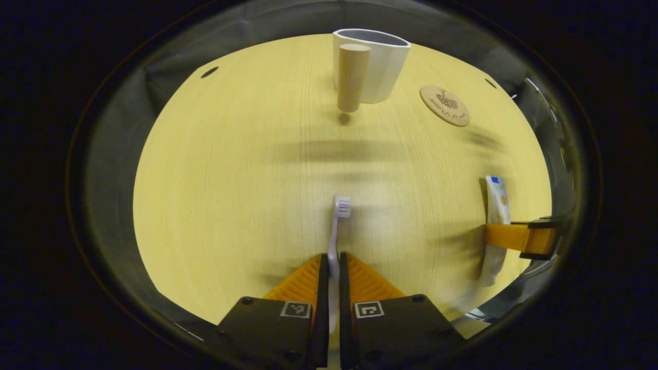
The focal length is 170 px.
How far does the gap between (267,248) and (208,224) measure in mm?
80

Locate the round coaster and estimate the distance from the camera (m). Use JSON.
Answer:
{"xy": [444, 105], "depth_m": 0.165}

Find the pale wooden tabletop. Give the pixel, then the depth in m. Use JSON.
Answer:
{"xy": [231, 169], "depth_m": 0.157}

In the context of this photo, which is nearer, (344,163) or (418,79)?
(344,163)

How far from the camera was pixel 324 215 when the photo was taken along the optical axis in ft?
0.475

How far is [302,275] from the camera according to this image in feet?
0.344

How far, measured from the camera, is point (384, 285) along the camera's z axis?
0.088 metres

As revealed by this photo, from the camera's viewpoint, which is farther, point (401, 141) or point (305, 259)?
point (401, 141)

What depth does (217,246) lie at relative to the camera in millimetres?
139

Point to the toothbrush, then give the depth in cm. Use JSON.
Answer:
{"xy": [333, 259], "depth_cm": 12.8}

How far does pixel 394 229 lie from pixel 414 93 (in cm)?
21.2

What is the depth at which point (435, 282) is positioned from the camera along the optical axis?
0.122 m

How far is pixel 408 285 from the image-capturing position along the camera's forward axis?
125mm

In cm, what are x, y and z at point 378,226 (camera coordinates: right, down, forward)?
(4.5, 4.1, 14.1)

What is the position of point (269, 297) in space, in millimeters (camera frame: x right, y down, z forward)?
(-38, 79, 75)

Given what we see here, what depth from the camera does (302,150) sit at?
15.9cm

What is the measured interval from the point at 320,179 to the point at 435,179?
0.121 m

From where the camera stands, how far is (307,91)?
17.9 cm

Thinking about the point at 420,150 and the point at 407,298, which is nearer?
the point at 407,298

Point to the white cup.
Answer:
[378,64]

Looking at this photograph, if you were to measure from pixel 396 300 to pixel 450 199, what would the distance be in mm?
135
